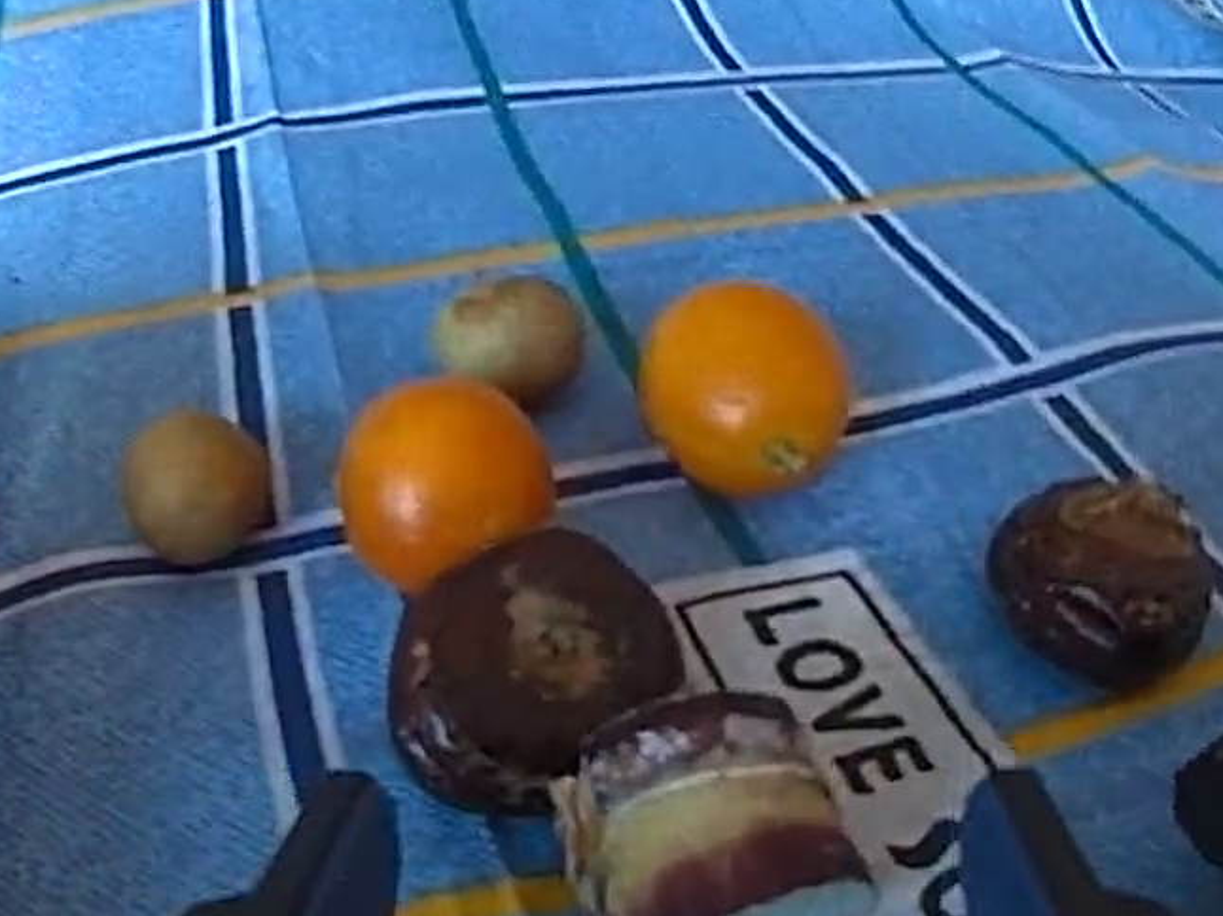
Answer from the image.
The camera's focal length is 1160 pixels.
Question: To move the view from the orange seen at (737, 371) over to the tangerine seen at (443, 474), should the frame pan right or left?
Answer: left

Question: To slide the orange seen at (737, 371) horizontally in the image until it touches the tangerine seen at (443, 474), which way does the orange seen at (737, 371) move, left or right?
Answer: left

